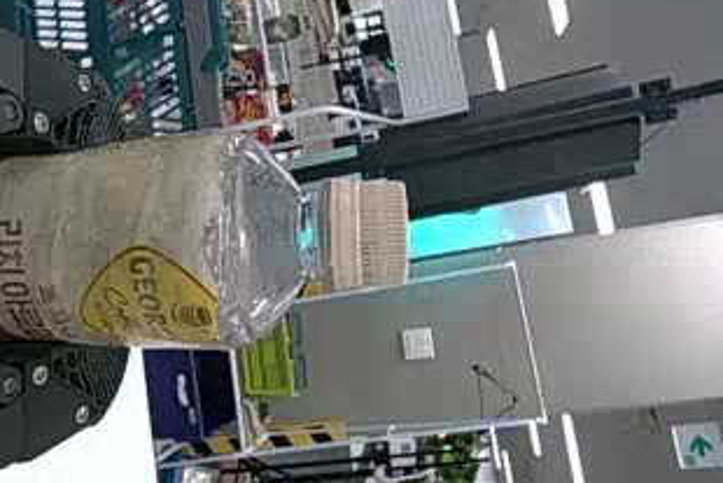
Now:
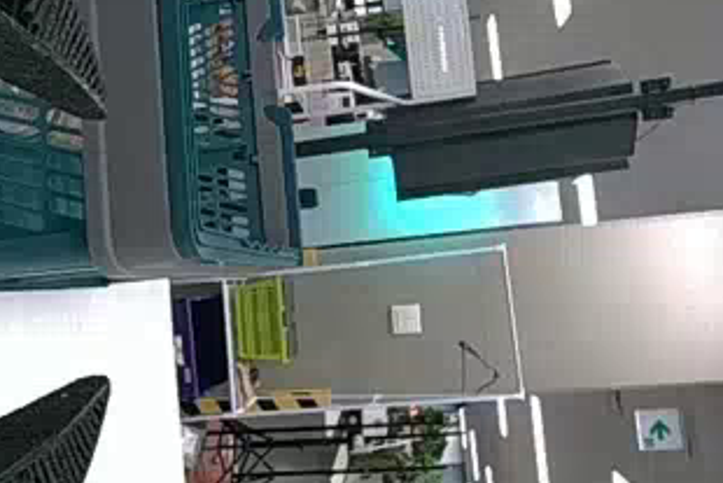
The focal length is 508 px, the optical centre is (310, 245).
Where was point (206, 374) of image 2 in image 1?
[212, 413]
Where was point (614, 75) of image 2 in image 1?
[612, 80]
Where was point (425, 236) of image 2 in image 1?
[435, 256]
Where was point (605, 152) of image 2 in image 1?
[609, 159]
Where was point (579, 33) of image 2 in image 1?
[578, 40]
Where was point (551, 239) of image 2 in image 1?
[562, 252]
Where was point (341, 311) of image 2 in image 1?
[350, 339]
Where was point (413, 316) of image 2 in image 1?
[426, 340]
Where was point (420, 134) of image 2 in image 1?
[414, 153]
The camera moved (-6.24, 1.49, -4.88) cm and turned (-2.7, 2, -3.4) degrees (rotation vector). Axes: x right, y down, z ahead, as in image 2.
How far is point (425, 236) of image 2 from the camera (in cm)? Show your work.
Match in image 1: (435, 256)
Lens distortion: small
Without the rotation = (435, 256) rotated by (2.7, -2, 3.4) degrees = (416, 239)
Shift in x = 416 - 425 = -9 px, too small to triangulate
Depth by eye ~ 226.0 cm
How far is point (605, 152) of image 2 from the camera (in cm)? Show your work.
Match in image 1: (609, 159)
Lens distortion: small
Without the rotation = (609, 159) rotated by (2.7, -2, 3.4) degrees = (593, 153)
Shift in x = 593 - 605 = -12 px
Pixels from centre = 593 - 310 = 283 px
Depth = (focal length * move right - pixels from centre * move ahead) / shift = (508 * (-6.24) - 283 * (-4.88)) / (-12) = (-3169.92 - (-1381.04)) / (-12) = -1788.88 / (-12) = 149.1 cm
